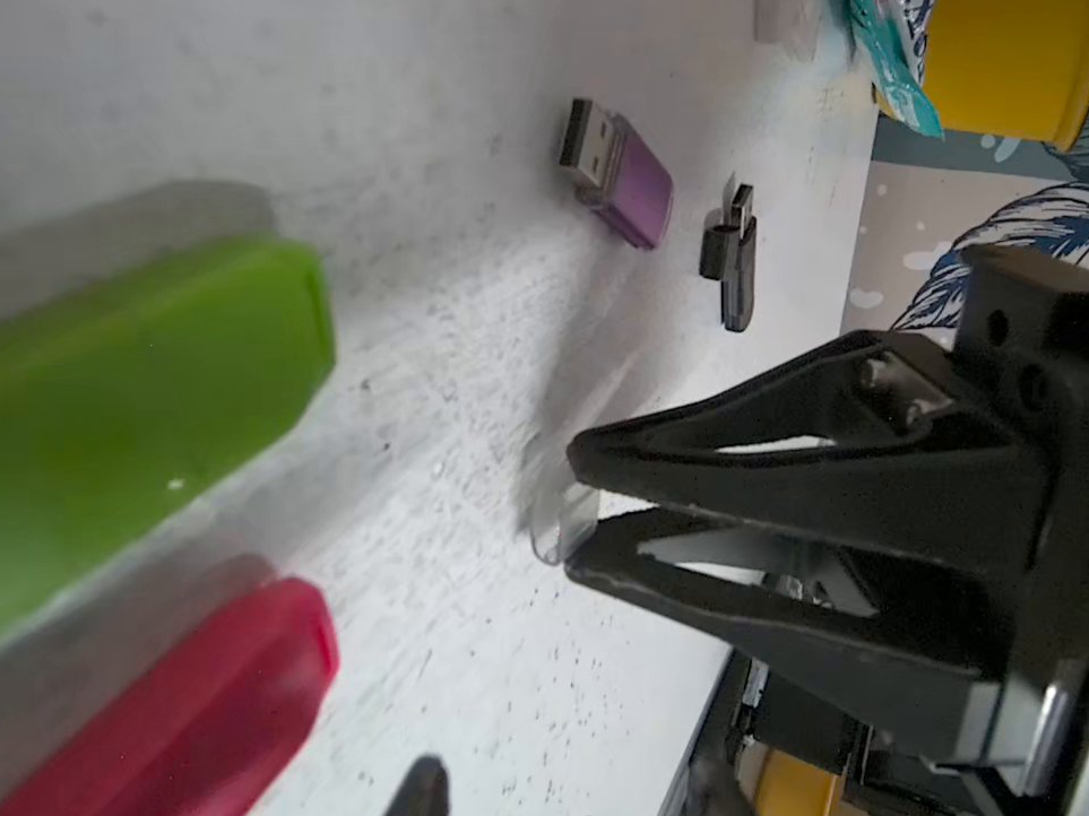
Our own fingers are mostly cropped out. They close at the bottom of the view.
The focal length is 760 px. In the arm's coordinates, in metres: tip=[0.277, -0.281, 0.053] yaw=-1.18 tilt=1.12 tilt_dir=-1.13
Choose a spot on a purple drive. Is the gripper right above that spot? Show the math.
Purple drive: pixel (620, 181)
Where the gripper would land: (339, 685)
Error right in the image ≈ 0.076 m
Error up in the image ≈ 0.054 m
Image right, in the arm's axes = (cos(yaw), sin(yaw)) = (cos(-1.18), sin(-1.18)) = (0.381, -0.925)
Image up, in the arm's axes = (-sin(yaw), cos(yaw)) = (0.925, 0.381)
Move = error right * image right + error up * image up = 0.076 * (0.381, -0.925) + 0.054 * (0.925, 0.381) = (0.079, -0.050) m
Target = tip + move = (0.277, -0.281) + (0.079, -0.050) = (0.356, -0.331) m
Length of the move = sqrt(0.079^2 + (-0.050)^2) = 0.093 m
Lined up (within 0.02 m)? 0.093 >= 0.02, so no
